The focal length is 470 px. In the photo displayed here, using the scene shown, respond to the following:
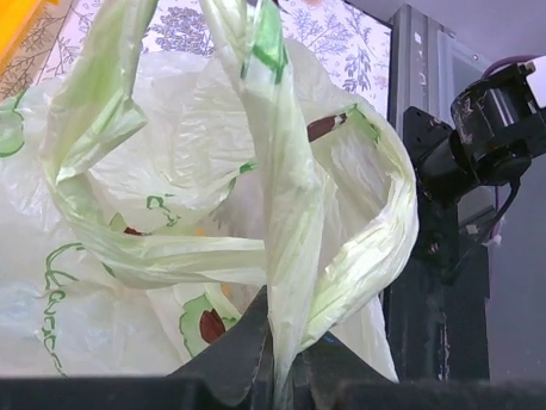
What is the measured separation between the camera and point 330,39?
1.844ft

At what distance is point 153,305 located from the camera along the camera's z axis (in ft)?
0.82

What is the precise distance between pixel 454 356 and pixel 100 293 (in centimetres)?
32.8

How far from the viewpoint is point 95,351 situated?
0.25m

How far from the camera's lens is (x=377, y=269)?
0.328ft

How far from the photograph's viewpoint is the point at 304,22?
1.827ft

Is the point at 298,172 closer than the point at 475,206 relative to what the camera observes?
Yes

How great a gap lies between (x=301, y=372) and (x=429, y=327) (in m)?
0.38

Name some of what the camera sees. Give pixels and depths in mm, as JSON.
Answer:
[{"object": "bag", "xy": [84, 284], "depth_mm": 251}]

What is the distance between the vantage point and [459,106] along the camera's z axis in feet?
1.40

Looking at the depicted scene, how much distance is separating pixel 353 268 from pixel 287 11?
51.2cm

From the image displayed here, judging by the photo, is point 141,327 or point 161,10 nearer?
point 141,327

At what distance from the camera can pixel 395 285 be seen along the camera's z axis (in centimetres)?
43.1

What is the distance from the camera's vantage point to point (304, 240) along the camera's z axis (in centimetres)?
9.5

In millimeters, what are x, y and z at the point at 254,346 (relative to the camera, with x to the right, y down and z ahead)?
(-4, 29, 93)

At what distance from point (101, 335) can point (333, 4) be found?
1.649 feet

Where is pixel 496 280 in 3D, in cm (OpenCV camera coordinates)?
(24.6, 8.3, 49.8)

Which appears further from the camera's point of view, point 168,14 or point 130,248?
point 168,14
